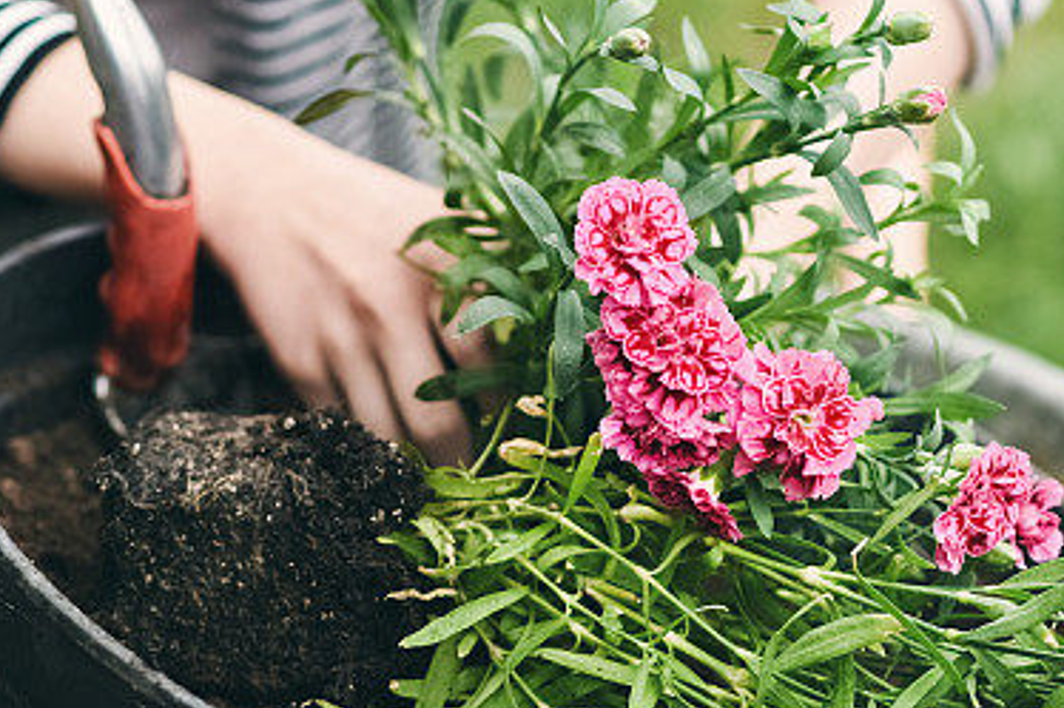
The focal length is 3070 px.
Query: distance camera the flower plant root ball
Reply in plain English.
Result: Maybe 87.9 centimetres.
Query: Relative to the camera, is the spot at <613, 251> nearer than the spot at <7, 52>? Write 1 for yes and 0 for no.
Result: 1
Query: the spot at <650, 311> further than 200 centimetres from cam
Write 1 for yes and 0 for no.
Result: 0
